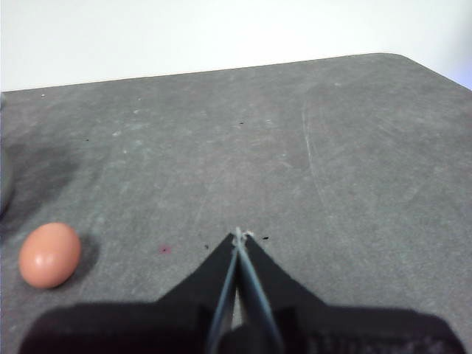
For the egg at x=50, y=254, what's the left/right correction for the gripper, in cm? 14.4 left
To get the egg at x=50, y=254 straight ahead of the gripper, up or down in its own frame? down
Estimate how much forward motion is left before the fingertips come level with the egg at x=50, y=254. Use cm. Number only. 9.8
